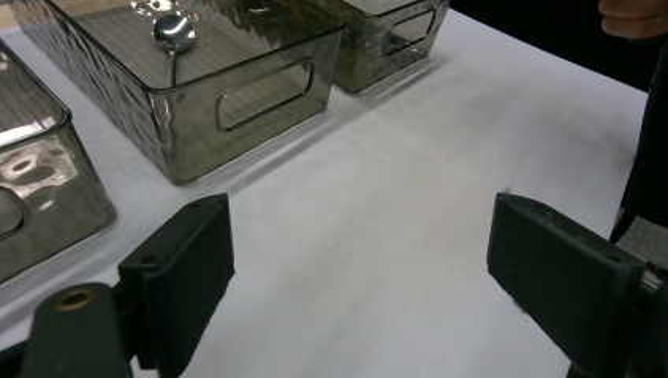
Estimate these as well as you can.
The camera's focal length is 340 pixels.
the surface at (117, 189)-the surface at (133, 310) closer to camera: surface at (133, 310)
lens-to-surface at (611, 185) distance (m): 0.305
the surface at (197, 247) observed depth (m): 0.077
